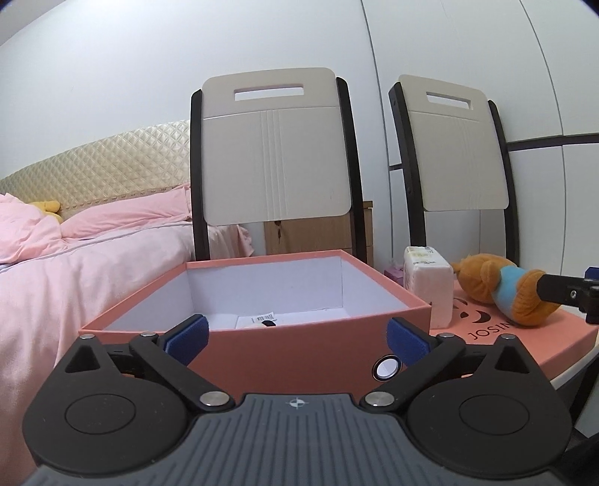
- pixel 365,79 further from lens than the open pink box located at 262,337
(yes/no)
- yes
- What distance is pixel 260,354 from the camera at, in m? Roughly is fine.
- about 0.19m
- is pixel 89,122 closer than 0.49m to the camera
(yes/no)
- no
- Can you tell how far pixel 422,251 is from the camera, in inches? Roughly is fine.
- about 16in
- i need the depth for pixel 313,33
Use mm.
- about 1244mm
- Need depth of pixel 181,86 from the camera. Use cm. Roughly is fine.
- about 121cm
